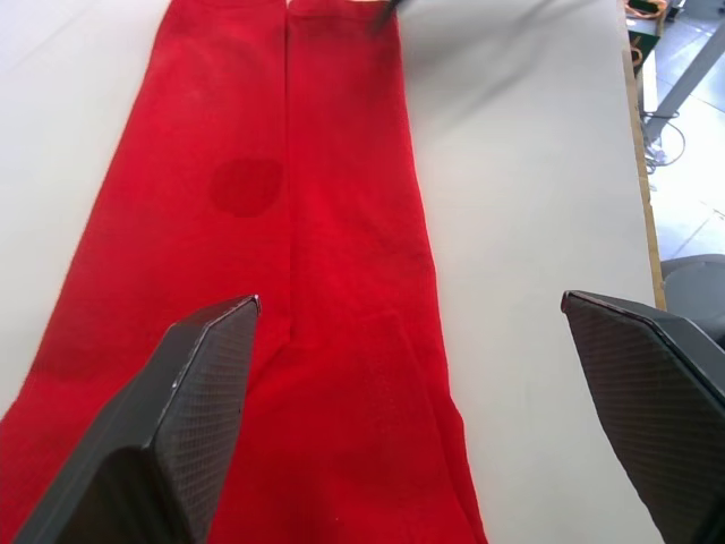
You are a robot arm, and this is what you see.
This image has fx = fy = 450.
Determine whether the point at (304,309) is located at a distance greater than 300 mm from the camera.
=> no
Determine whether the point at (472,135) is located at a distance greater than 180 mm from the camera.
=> yes
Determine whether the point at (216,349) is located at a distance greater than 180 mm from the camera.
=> no
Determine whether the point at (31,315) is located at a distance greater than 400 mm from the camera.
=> no
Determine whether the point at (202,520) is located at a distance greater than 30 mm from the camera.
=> yes
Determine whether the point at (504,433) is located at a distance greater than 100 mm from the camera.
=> yes
